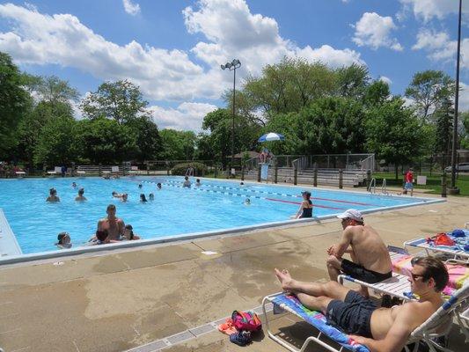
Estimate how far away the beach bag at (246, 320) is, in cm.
384.0
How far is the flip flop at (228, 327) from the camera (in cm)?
392.2
